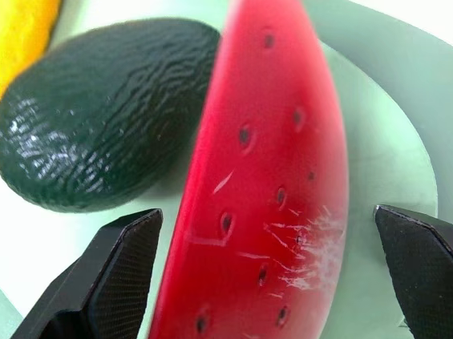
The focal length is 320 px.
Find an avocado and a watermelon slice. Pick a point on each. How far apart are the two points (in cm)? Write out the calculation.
Avocado: at (89, 127), depth ≈ 8.6 cm
Watermelon slice: at (252, 268), depth ≈ 7.4 cm
Difference across the image ≈ 5.7 cm
Depth difference = 8.6 - 7.4 = 1.2 cm
Total distance = sqrt(difference across the image^2 + depth difference^2) = sqrt(5.7^2 + 1.2^2) = 5.8 cm
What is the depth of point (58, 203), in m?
0.093
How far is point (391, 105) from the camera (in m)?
0.106
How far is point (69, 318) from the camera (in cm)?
5.6
